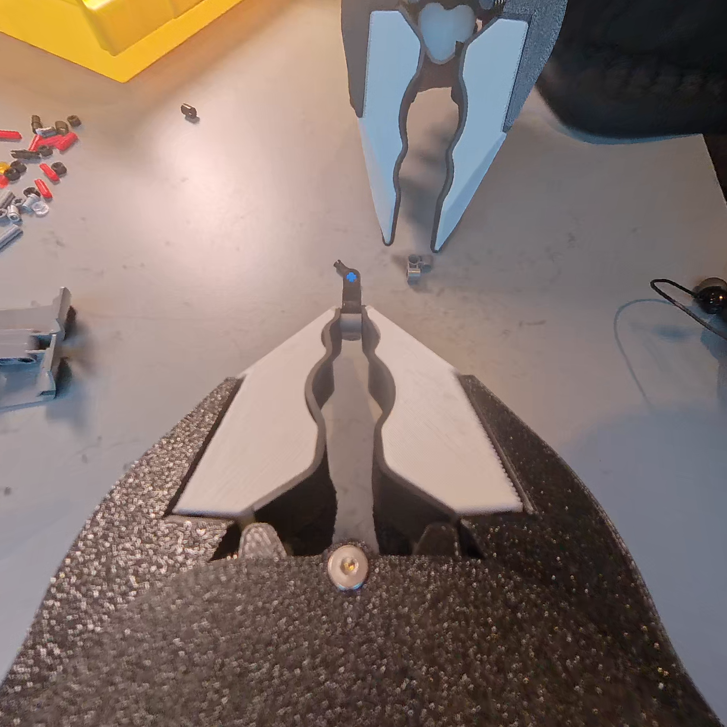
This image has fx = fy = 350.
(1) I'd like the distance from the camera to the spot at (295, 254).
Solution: It's about 21 centimeters away.
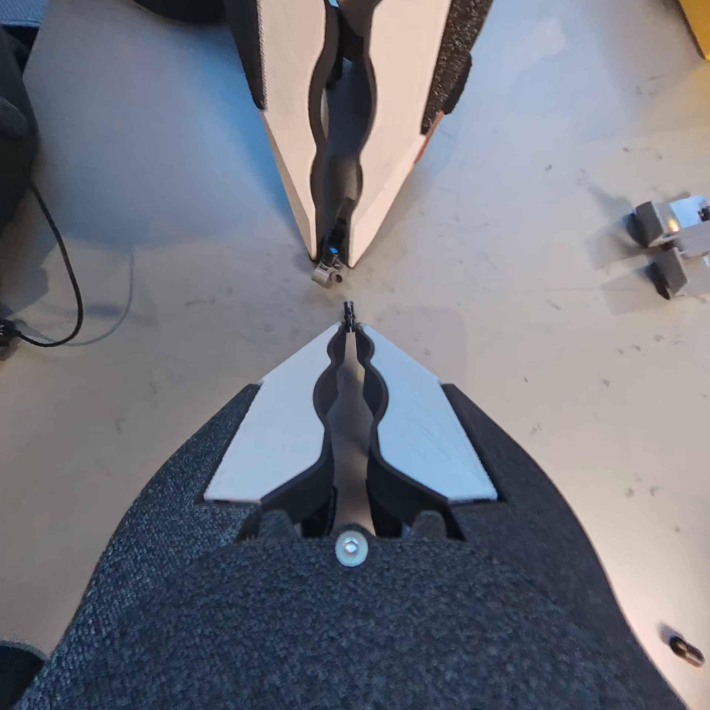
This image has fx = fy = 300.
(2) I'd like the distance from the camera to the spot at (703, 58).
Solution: It's about 19 centimeters away.
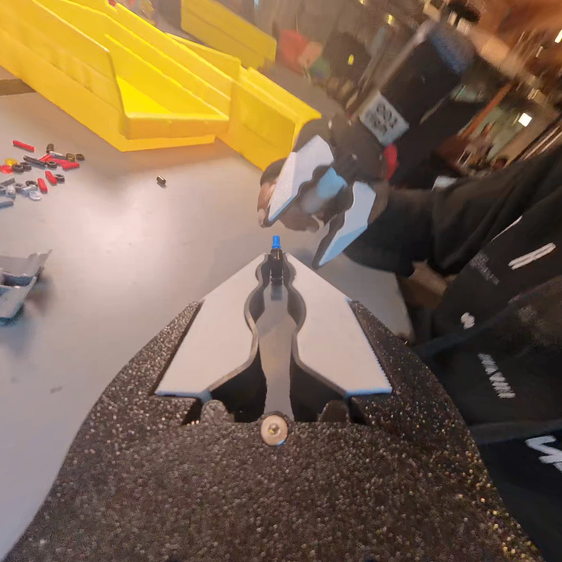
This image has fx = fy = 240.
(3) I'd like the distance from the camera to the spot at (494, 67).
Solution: It's about 431 centimeters away.
